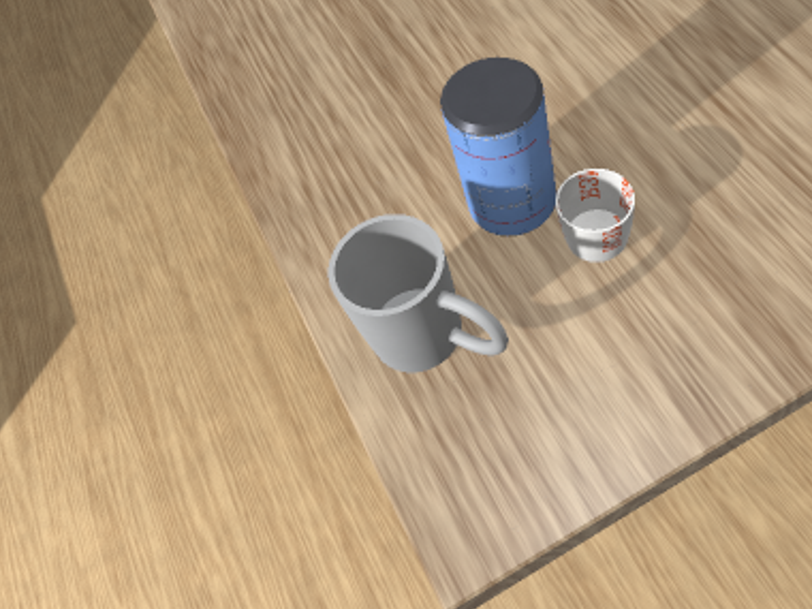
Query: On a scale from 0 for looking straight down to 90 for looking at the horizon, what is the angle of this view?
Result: 32 deg
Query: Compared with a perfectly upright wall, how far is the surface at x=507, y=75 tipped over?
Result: 90 deg
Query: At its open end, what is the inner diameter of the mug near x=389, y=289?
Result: 6 centimetres
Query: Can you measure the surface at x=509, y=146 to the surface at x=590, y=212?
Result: 11 centimetres
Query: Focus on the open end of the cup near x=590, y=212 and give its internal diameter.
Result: 5 centimetres
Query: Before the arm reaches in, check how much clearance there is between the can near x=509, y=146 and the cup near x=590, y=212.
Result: 1 centimetre
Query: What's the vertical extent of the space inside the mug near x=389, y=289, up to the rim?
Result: 8 centimetres
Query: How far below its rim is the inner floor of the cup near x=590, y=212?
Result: 4 centimetres
